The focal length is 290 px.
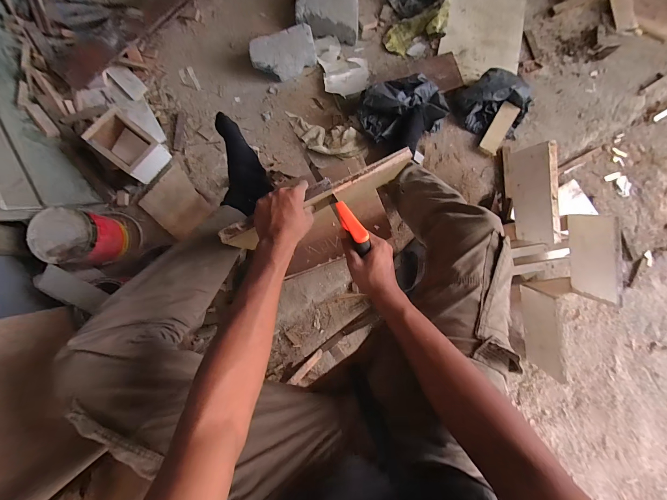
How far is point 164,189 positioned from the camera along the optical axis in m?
0.898

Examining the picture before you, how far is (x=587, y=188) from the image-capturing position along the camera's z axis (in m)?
0.949

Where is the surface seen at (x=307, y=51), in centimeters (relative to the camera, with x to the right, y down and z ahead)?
(-8.2, -62.3, 89.4)

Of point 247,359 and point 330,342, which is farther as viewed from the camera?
point 330,342

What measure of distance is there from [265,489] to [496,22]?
1.389 m

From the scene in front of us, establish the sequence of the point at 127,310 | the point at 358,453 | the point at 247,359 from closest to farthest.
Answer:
the point at 247,359 < the point at 358,453 < the point at 127,310

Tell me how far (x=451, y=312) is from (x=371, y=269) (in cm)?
13.7

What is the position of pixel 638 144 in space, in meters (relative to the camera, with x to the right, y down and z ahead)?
(1.042, -0.359, 0.975)

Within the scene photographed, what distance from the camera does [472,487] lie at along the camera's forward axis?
337mm

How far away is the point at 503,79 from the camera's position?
86.6cm

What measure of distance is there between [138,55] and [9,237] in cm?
67.4

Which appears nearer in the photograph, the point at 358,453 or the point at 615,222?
the point at 358,453

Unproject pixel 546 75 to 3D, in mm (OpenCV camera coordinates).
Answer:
(726, -594, 970)

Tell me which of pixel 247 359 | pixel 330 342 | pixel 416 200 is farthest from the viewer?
pixel 330 342

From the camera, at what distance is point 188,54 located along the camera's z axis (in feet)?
3.145

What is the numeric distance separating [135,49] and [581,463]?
1.955 m

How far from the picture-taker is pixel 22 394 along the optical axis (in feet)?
1.853

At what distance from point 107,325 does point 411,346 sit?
441mm

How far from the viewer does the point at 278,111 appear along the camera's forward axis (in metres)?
0.945

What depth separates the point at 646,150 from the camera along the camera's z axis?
0.973m

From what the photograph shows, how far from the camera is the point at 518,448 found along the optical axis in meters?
0.290

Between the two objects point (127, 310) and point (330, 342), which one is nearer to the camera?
point (127, 310)

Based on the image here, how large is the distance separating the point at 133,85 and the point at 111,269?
0.607m
